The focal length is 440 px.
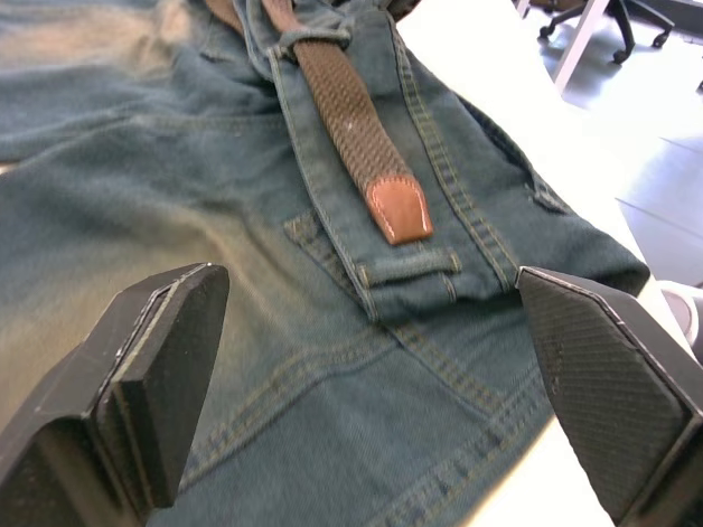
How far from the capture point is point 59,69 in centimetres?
29.8

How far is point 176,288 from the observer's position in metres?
0.08

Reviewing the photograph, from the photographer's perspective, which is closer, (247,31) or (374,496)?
(374,496)

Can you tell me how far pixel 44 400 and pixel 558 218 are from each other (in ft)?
0.77

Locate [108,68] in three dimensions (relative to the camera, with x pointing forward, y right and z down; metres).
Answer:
(0.302, -0.171, -0.137)

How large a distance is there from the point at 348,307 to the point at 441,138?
0.13m

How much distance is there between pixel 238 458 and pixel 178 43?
303mm

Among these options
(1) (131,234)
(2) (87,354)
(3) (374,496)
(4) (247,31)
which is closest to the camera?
(2) (87,354)

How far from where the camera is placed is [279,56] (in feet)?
0.96

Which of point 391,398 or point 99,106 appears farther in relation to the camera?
point 99,106

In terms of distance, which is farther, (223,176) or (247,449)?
(223,176)

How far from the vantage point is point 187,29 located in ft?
1.12

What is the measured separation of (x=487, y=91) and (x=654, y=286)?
18.1cm

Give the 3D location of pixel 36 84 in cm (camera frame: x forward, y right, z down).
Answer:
(28.5, -20.9, -11.9)

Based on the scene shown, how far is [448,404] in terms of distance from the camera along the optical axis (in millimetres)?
184

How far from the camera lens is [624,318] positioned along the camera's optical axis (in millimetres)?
69

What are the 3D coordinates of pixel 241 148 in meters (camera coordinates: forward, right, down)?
(0.260, -0.066, -0.068)

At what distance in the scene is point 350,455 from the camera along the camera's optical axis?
0.17 metres

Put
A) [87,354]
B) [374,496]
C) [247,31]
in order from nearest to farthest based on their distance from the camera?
[87,354] < [374,496] < [247,31]

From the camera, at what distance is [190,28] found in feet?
1.12

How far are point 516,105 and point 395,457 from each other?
0.864ft

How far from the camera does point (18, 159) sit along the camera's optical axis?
24.8cm

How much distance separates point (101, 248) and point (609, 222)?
0.28 metres
